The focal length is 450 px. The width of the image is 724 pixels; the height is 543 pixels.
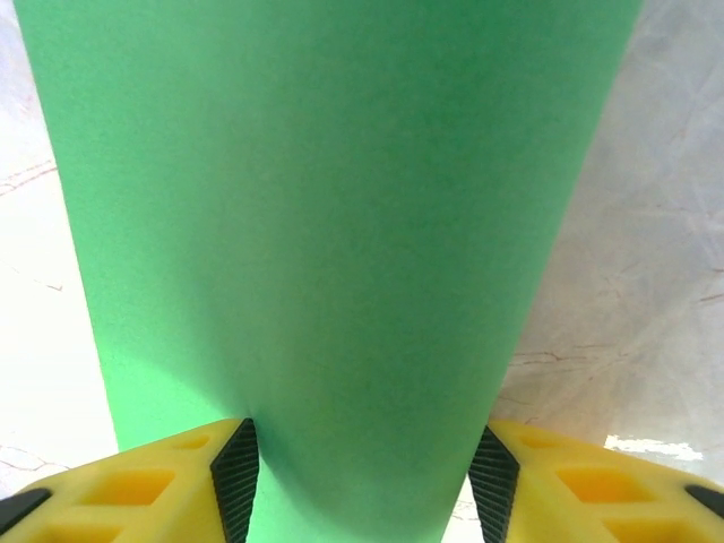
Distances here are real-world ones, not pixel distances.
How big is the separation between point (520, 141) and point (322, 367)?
5.3cm

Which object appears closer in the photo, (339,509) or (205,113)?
(205,113)

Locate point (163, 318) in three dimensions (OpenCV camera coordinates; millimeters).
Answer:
(-41, 10, 95)

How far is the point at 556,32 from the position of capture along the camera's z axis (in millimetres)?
54

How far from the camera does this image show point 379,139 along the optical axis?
0.064 metres

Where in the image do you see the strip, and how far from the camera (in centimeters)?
(328, 226), 7.3 centimeters

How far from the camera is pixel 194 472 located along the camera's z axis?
68 mm

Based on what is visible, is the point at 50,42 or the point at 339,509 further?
the point at 339,509

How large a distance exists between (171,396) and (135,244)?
0.041m

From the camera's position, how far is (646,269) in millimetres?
66

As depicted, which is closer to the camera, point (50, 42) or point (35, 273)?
point (50, 42)

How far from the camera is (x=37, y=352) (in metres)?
0.116

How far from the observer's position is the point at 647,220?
0.206ft

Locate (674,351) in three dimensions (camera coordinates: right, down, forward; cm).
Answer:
(5.2, 1.3, 7.1)

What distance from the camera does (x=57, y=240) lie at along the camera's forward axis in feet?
0.310

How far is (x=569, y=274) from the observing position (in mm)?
70

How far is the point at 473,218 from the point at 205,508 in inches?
2.33

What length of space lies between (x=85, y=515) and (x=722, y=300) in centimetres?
9.5
